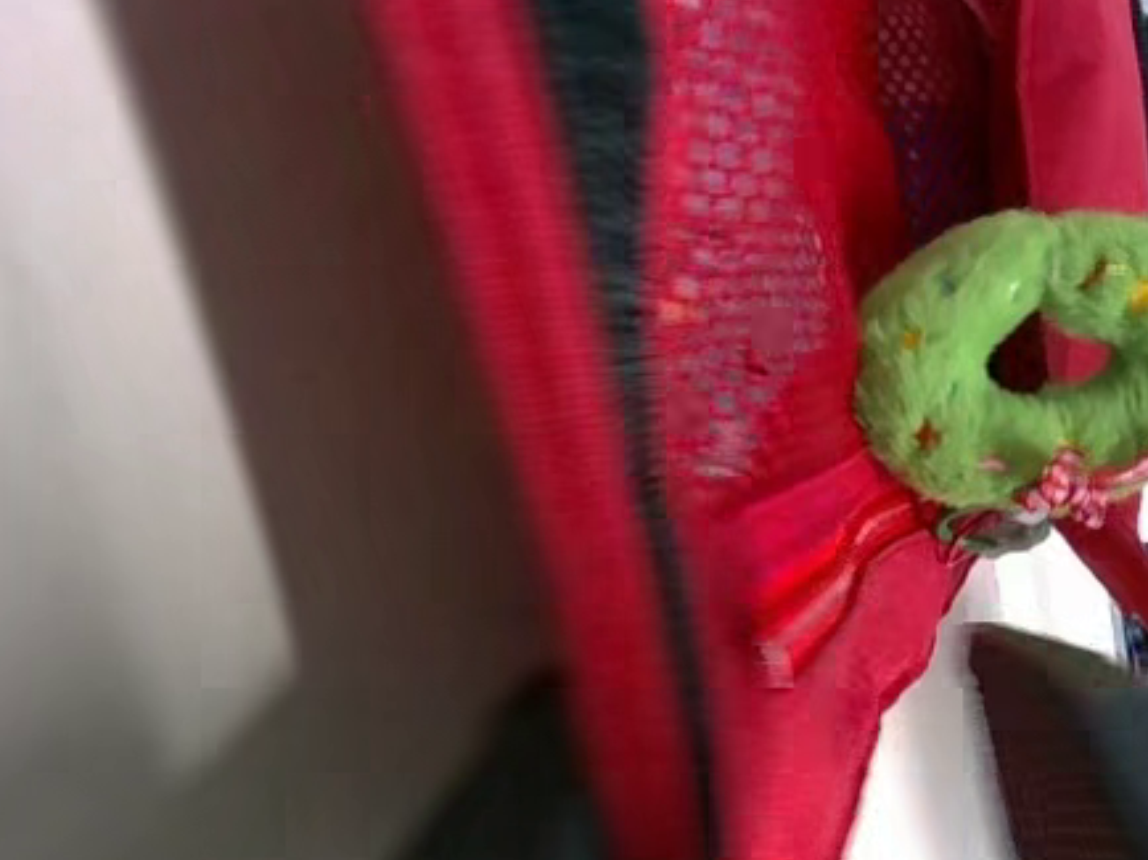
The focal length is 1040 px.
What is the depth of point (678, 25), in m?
0.122
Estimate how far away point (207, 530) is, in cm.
7.8
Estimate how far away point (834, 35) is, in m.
0.177
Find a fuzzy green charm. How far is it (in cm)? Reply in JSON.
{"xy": [1141, 284], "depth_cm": 15.9}
